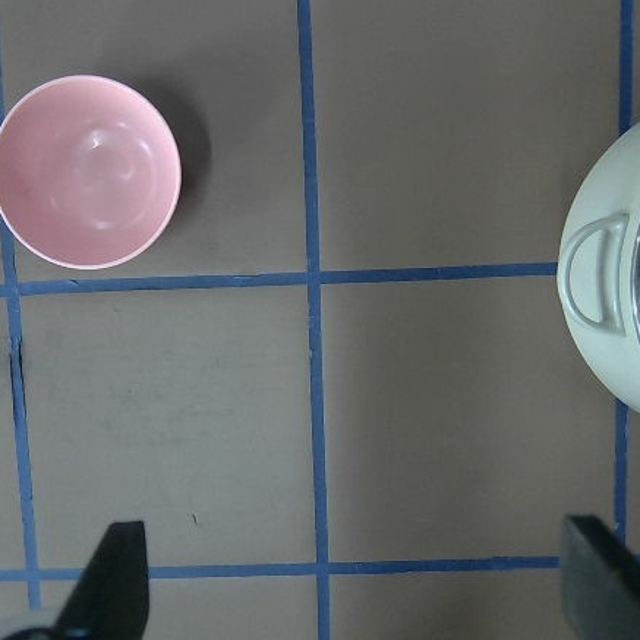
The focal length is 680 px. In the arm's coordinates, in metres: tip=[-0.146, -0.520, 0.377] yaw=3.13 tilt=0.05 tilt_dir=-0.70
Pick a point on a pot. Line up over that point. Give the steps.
Pot: at (605, 290)
Where the gripper would land: (328, 327)
Error right in the image: about 0.169 m
Error up in the image: about 0.036 m
Image right, in the arm's axes = (cos(yaw), sin(yaw)) = (cos(3.13), sin(3.13)) = (-1.000, 0.012)
Image up, in the arm's axes = (-sin(yaw), cos(yaw)) = (-0.012, -1.000)
Move = error right * image right + error up * image up = 0.169 * (-1.000, 0.012) + 0.036 * (-0.012, -1.000) = (-0.169, -0.034) m
Target = tip + move = (-0.146, -0.520) + (-0.169, -0.034) = (-0.315, -0.554) m
Length of the move = sqrt((-0.169)^2 + (-0.034)^2) = 0.172 m
Lined up before moving (within 0.02 m)? 0.172 >= 0.02, so no
